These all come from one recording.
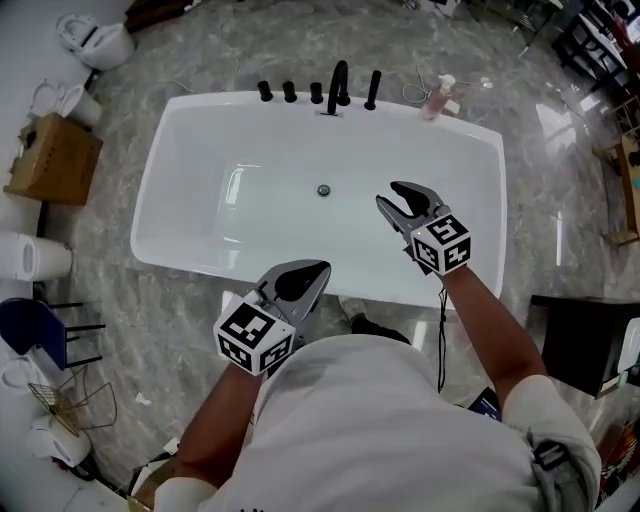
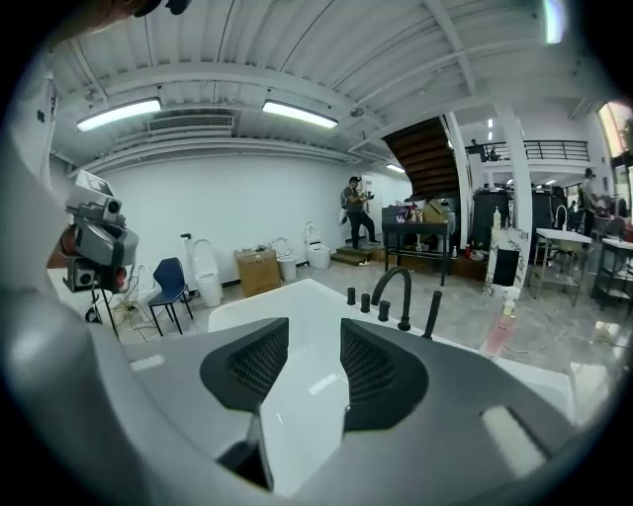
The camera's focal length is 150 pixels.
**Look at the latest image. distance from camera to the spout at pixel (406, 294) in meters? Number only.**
0.49

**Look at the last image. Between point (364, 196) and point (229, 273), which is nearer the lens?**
point (229, 273)

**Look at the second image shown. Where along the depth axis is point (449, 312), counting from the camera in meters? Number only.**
1.19

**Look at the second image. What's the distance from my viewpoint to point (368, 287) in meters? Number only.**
2.13

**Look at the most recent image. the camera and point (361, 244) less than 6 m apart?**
Yes.

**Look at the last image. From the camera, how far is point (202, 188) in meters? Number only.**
2.21

